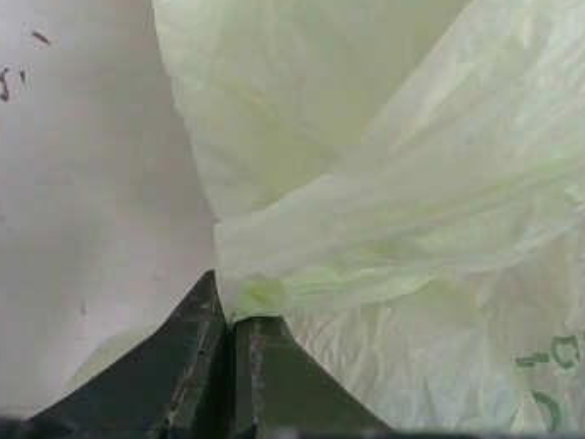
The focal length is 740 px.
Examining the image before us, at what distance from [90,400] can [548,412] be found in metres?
0.25

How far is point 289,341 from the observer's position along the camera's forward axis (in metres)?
0.11

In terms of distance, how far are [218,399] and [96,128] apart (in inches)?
4.99

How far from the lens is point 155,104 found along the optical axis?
22.1cm

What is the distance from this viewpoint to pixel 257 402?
0.272 ft

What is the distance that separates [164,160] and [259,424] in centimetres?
16.1

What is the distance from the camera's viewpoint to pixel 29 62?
0.20 m

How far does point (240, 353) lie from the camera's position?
10.2 centimetres

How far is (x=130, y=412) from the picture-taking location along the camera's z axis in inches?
3.10

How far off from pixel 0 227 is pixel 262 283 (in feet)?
0.36

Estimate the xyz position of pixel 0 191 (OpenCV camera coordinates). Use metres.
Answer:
(-0.082, -0.008, 0.202)

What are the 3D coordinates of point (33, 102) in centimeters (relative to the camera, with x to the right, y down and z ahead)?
(-7.2, -3.2, 20.0)

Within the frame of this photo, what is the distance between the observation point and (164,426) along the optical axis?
74mm

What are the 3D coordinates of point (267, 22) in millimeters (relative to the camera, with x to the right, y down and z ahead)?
(-7, -52, 192)

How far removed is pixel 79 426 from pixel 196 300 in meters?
0.05

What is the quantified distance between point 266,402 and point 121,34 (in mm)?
153

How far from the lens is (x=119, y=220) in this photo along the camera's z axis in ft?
0.74

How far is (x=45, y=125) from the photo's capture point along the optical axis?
20.4 cm
